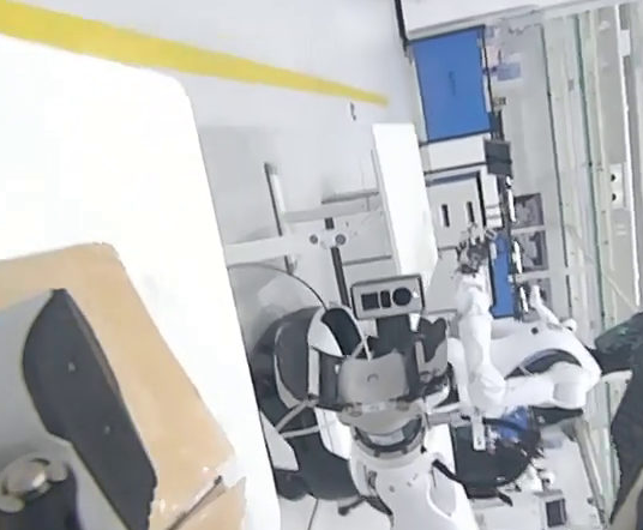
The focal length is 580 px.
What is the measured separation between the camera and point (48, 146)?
47.5 cm

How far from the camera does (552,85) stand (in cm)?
650.2

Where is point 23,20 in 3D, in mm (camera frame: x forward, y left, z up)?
(1373, 683, 558)

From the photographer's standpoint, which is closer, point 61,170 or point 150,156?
point 61,170

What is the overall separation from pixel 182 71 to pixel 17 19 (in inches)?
28.69

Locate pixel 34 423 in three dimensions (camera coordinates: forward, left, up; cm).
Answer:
(8.7, 4.4, -2.4)

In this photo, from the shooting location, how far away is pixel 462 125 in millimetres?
6537

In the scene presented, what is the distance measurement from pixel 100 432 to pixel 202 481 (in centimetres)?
17.5

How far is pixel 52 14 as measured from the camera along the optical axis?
4.834 ft

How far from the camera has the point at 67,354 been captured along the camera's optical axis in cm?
10.7

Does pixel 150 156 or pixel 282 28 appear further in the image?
pixel 282 28

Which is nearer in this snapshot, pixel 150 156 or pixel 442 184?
pixel 150 156

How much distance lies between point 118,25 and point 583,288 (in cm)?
631.7

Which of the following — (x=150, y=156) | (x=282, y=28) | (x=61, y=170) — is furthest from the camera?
(x=282, y=28)

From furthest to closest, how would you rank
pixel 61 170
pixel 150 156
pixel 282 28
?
pixel 282 28, pixel 150 156, pixel 61 170

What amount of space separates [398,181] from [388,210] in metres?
0.245

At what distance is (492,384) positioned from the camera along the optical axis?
6.125 ft

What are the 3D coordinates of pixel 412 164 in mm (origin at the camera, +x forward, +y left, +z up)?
(2161, -343, 374)

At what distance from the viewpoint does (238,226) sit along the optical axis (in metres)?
2.248

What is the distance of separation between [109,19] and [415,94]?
547.1 cm

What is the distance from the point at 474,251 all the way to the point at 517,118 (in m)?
4.908

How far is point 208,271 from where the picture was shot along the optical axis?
70.0 cm

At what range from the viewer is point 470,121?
21.306ft
